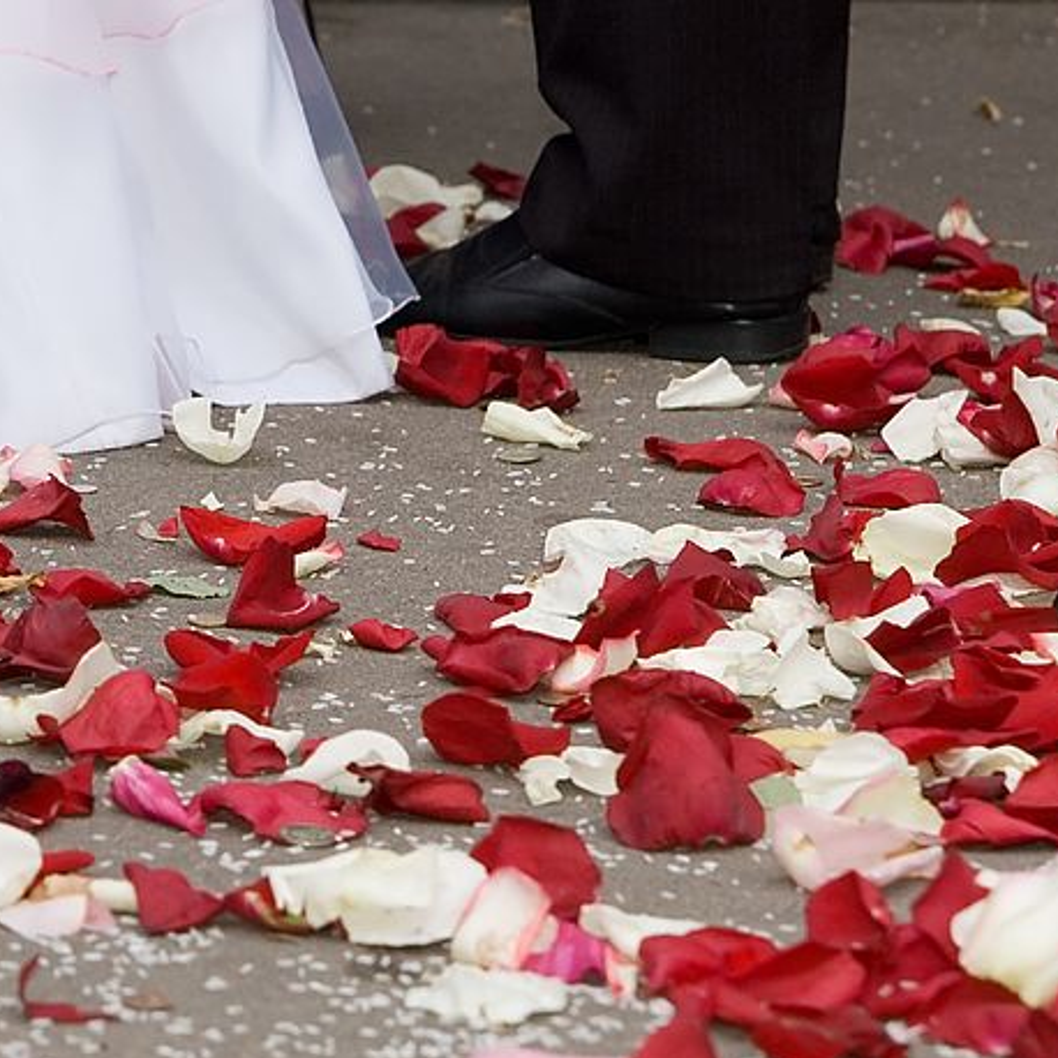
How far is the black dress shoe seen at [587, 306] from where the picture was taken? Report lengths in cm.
The range from the camera to the black dress shoe seen at [587, 306] is 271 cm.
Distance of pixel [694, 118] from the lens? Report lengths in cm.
The estimated depth of pixel [694, 118] from the camera is 262 cm.
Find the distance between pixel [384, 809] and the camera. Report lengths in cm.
As far as I can tell, pixel [384, 809] is 188 cm from the camera.
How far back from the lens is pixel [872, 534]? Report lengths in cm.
From where the picture was taken, pixel [872, 534] is about 219 cm away.
